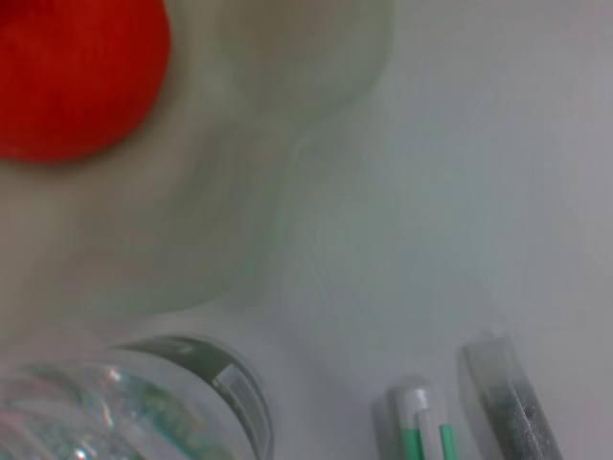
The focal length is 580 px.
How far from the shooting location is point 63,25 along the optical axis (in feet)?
0.521

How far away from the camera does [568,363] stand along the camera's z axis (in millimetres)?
196

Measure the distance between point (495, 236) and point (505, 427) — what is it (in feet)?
0.207

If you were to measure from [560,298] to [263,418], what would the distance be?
11.0cm

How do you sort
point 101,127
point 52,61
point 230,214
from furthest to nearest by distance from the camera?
point 230,214, point 101,127, point 52,61

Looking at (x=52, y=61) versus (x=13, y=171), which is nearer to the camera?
(x=52, y=61)

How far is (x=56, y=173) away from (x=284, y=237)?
0.270ft

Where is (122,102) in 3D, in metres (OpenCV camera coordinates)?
(-0.054, -0.039, 0.178)

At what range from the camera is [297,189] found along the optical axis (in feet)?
0.668

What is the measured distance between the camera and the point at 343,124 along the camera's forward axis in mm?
207

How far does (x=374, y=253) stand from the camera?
201mm

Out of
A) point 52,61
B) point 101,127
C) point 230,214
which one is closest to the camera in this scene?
point 52,61

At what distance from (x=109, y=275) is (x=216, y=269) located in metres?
0.036

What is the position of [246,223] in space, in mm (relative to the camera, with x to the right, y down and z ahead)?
(-19, -3, 202)

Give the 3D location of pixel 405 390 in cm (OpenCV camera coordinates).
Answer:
(3.5, 5.3, 19.5)

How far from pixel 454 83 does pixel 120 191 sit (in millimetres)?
123

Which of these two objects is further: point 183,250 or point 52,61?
point 183,250

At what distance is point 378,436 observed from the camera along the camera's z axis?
19.3 cm

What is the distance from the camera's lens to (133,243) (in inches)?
7.90

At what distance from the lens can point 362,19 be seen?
0.211 meters

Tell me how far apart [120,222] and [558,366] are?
156 mm

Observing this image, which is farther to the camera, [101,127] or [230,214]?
[230,214]

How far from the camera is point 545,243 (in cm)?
20.1
